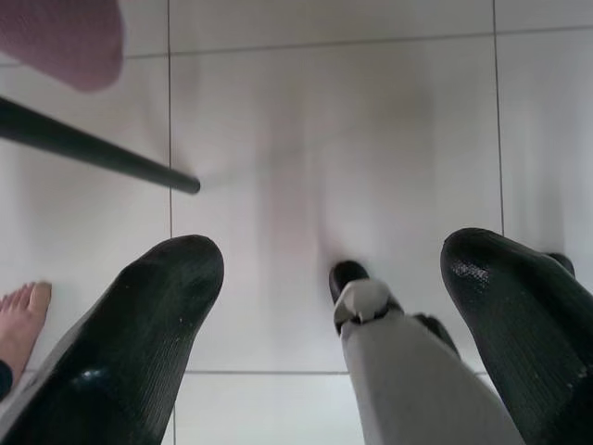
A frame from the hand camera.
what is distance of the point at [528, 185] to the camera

Around 25.2 in.

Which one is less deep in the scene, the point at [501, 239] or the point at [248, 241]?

The point at [501, 239] is the nearer one.

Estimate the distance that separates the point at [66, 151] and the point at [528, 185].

Roughly 26.6 in.

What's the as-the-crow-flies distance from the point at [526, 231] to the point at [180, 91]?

About 26.4 in, straight-line.

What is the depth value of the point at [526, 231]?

25.1 in, roughly.

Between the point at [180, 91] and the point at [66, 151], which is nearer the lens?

That would be the point at [66, 151].

